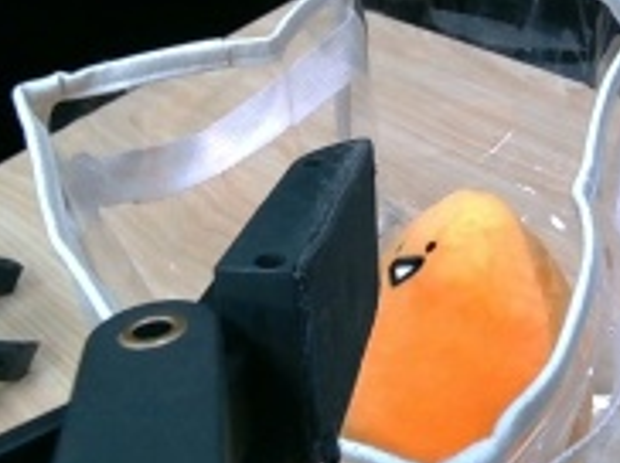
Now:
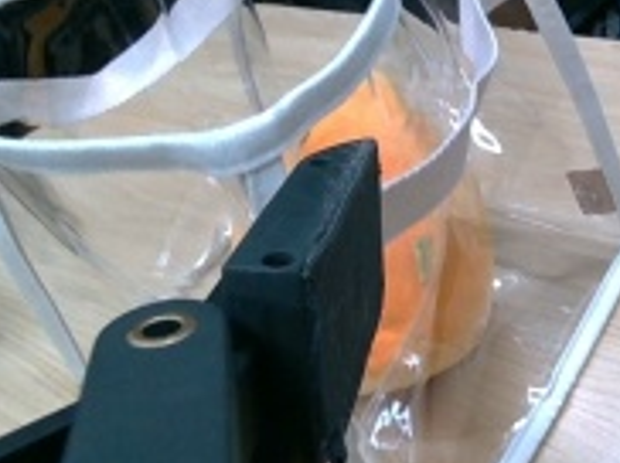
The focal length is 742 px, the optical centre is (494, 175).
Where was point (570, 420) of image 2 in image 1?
out of view
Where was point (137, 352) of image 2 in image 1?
on the gripper
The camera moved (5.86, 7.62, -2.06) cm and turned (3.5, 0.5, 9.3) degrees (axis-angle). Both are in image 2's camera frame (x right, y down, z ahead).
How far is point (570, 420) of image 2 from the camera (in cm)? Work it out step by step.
Match in image 1: out of view, so can't triangulate
Estimated depth ≈ 32.4 cm
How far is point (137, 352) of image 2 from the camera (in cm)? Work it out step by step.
Match in image 1: it moves with the camera, so can't triangulate
Estimated depth ≈ 6.6 cm
